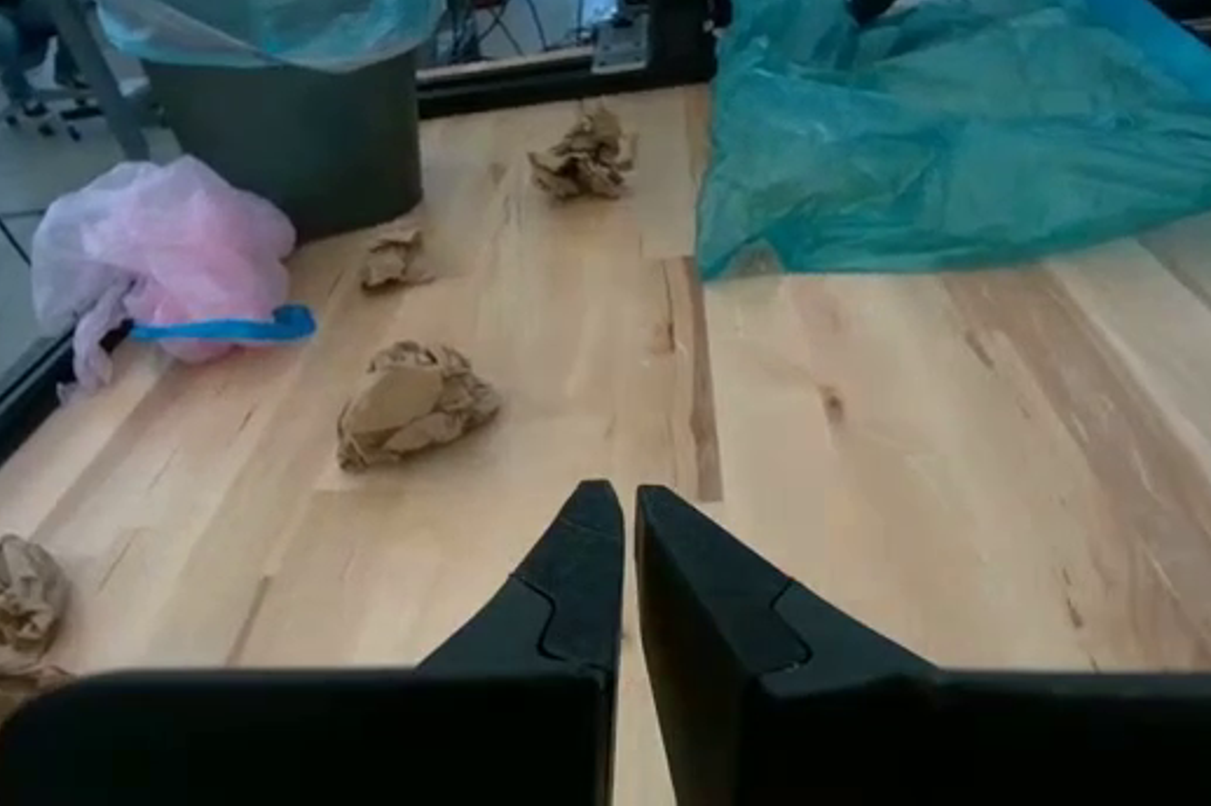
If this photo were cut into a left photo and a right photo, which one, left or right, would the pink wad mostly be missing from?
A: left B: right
B: right
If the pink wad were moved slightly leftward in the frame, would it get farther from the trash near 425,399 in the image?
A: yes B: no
A: yes
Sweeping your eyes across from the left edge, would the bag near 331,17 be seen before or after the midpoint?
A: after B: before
B: before
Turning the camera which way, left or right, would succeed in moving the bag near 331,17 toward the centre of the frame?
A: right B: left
B: left
